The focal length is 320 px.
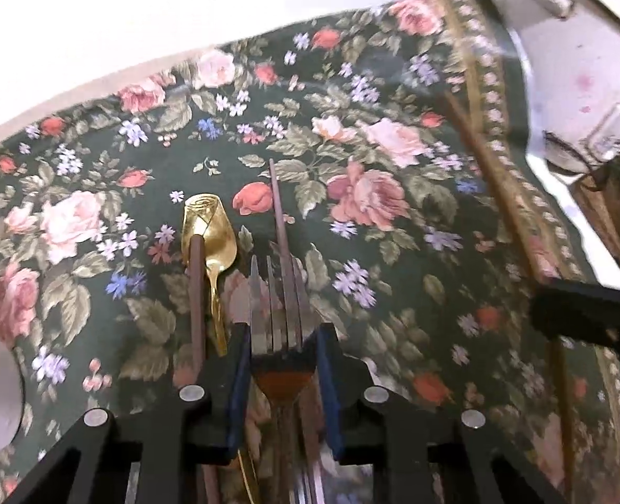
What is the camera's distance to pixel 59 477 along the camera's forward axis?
1.60 inches

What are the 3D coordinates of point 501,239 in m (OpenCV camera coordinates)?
(0.150, -0.010, 0.219)

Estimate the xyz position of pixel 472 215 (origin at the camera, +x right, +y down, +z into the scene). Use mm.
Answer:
(126, -28, 225)

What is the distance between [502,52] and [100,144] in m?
0.359

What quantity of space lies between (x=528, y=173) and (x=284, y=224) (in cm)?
26.3

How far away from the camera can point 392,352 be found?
0.165m

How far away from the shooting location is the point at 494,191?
244mm

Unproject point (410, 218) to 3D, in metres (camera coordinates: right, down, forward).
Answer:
(0.069, -0.023, 0.212)

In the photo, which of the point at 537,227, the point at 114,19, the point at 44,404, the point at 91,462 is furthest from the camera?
the point at 537,227

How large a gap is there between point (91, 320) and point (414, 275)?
196 millimetres

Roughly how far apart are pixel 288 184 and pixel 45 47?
0.243 meters

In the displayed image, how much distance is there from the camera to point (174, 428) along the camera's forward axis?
0.201 feet

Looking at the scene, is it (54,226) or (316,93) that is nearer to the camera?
(54,226)

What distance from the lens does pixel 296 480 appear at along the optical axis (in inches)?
5.24

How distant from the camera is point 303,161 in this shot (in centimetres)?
22.8

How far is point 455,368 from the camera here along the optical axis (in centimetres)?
16.2

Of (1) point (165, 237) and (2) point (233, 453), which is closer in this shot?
(2) point (233, 453)

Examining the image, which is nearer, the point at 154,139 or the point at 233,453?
the point at 233,453

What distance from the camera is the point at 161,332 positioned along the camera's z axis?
0.159 m

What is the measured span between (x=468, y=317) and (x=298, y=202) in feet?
0.431

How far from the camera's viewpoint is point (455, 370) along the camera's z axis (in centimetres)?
16.1

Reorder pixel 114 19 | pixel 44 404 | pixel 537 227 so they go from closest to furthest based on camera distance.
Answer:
pixel 44 404 < pixel 114 19 < pixel 537 227

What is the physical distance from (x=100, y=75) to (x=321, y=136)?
0.204 m
